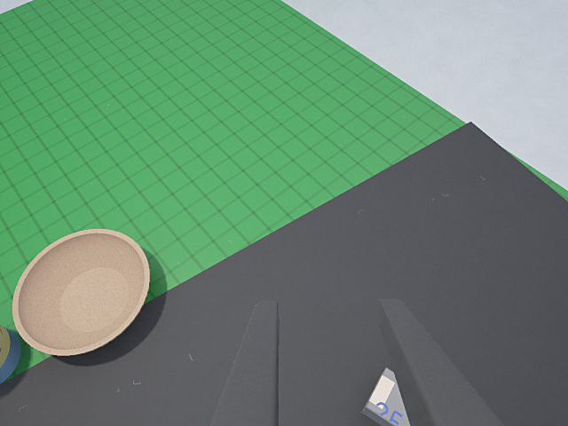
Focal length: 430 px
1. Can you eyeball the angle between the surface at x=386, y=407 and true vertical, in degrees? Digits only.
90
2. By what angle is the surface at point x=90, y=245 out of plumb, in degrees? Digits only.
38
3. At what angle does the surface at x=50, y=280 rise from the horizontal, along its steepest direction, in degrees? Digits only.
44
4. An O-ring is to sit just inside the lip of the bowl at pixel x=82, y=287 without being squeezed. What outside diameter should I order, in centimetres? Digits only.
9.2
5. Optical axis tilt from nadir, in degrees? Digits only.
32
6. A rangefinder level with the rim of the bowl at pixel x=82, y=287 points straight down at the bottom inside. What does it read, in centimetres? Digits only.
2.3
